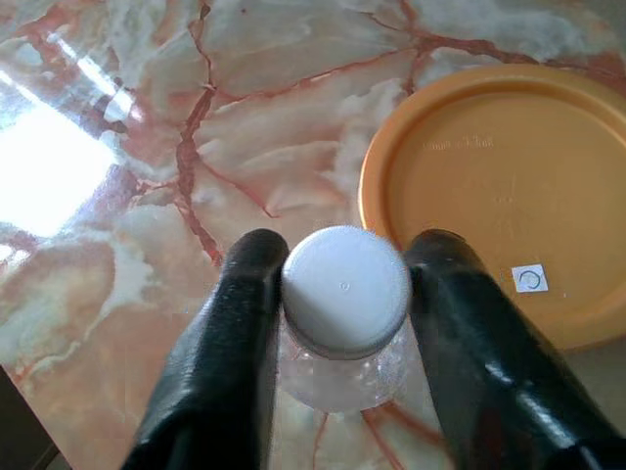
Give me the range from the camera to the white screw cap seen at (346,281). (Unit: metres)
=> 0.085 m
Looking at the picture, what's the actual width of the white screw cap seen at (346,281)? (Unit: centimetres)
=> 2.7 cm
